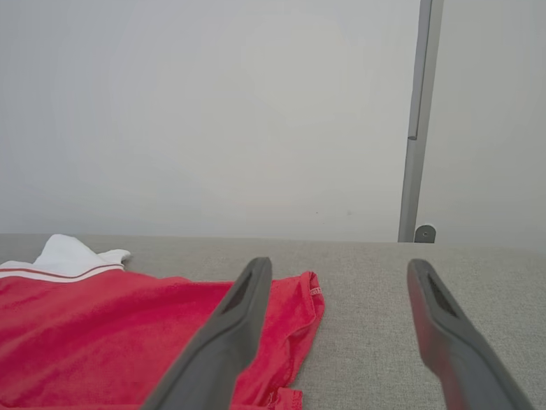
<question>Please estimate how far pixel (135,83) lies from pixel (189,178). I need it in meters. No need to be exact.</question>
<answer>Approximately 0.18 meters.</answer>
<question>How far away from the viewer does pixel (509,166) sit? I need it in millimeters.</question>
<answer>Pixel (509,166) sits about 546 millimeters away.</answer>
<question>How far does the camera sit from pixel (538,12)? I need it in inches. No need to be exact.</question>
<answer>Roughly 17 inches from the viewpoint.</answer>
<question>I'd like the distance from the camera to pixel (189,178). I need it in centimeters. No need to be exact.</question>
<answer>I'd say 68 centimeters.</answer>
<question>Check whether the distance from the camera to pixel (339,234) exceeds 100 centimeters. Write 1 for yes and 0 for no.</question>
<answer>0</answer>
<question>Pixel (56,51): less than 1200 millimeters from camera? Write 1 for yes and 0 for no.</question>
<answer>1</answer>
